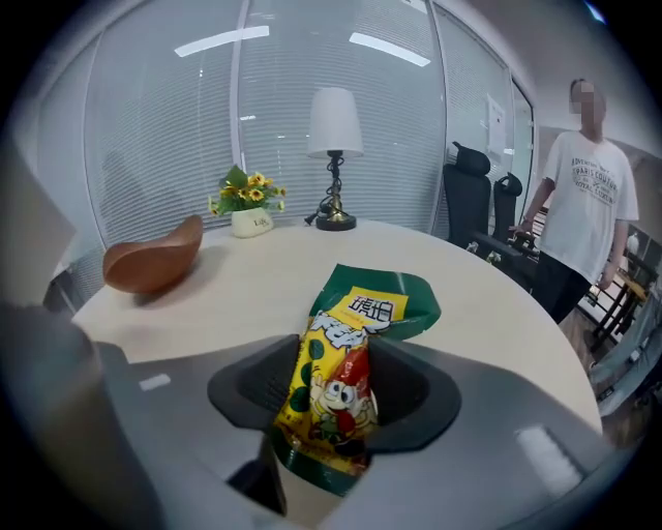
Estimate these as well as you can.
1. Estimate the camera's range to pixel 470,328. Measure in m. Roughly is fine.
0.14 m
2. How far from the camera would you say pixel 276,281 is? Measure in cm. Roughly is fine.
24 cm
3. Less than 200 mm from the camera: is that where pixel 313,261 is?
no
